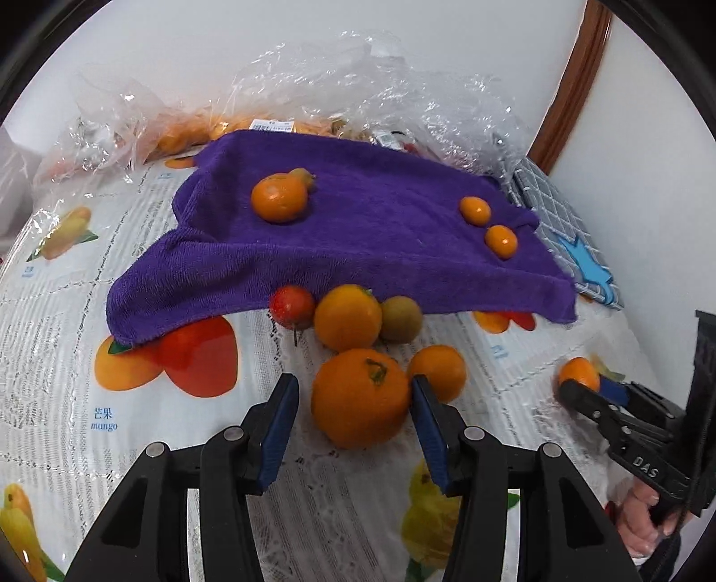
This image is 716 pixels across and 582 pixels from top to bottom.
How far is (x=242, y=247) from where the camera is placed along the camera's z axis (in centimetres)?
12.1

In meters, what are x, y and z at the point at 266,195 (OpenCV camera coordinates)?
(-0.060, -0.079, 0.170)

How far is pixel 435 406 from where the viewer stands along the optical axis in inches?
3.47

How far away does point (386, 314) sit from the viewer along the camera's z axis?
0.143 m

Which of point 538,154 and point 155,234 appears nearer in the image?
point 155,234

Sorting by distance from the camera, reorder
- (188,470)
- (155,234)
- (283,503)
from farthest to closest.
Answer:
(155,234) → (283,503) → (188,470)

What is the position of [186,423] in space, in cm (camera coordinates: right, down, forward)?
(-7.3, 5.0, 9.8)

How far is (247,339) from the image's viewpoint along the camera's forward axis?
0.134 meters

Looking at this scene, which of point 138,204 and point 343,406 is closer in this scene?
point 343,406

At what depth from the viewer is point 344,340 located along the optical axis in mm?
128

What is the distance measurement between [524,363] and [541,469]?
0.144m

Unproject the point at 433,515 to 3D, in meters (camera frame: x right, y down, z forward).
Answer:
(0.037, 0.095, 0.097)

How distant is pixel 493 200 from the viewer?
302mm

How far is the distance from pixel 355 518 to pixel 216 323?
117mm

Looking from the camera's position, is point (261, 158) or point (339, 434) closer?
point (339, 434)

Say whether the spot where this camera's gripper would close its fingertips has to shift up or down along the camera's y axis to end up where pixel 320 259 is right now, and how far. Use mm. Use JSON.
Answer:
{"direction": "up", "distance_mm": 60}

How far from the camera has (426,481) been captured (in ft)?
0.358

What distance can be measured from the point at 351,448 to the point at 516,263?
0.822 feet

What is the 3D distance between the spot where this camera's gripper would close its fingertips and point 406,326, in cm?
4.1

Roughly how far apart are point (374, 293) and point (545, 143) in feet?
2.314

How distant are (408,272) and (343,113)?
1.013ft

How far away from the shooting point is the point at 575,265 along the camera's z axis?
0.944 ft

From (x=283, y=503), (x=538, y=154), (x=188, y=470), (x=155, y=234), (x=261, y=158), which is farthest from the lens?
(x=538, y=154)

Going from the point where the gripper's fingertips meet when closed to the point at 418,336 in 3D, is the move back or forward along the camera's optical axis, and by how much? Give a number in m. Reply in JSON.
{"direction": "forward", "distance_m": 0.036}

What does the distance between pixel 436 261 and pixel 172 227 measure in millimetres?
189

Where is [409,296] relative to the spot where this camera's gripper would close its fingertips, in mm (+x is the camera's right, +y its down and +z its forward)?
(33, -43, 31)

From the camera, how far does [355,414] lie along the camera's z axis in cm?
9.5
